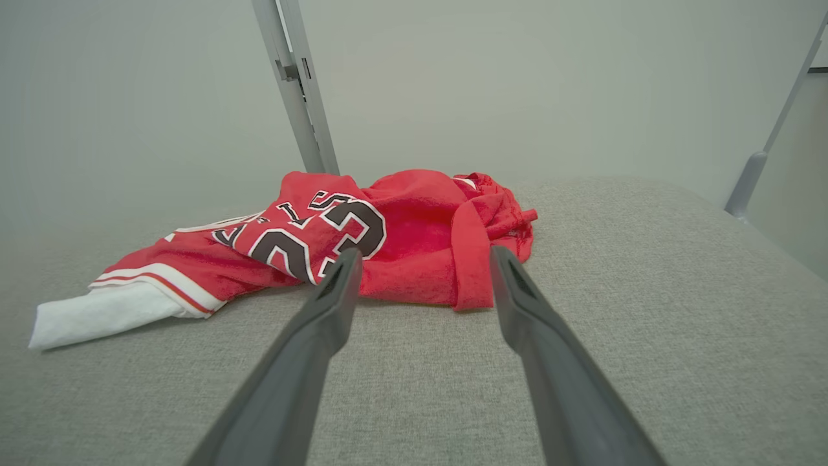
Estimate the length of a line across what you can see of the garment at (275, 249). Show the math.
Physical span ≈ 36.1 cm
Edge pixels: (115, 264), (531, 227)
Span in pixels = √((531 - 115)² + (264 - 227)²) = 418 px
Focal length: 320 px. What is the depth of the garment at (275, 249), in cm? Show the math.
Distance = focal length × physical span / span in pixels = 320 × 36.1 / 418 = 27.6 cm
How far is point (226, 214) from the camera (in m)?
0.395
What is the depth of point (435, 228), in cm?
26.5
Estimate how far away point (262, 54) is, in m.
0.581
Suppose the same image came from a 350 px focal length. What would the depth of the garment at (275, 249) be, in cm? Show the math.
Distance = focal length × physical span / span in pixels = 350 × 36.1 / 418 = 30.2 cm
